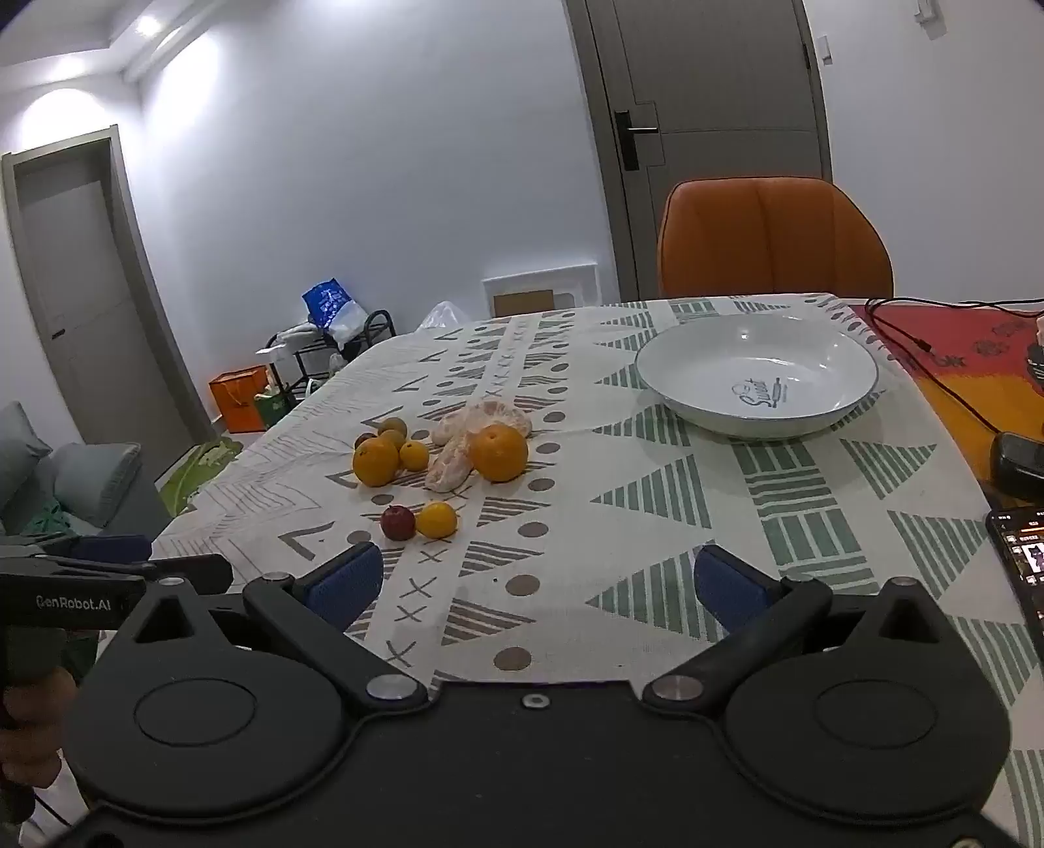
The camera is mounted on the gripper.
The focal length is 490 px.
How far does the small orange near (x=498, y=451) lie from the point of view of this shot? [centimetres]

34 cm

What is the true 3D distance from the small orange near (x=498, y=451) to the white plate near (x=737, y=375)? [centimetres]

23 cm

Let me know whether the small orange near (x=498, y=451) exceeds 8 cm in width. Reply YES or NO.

NO

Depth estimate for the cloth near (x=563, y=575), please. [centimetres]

26 cm

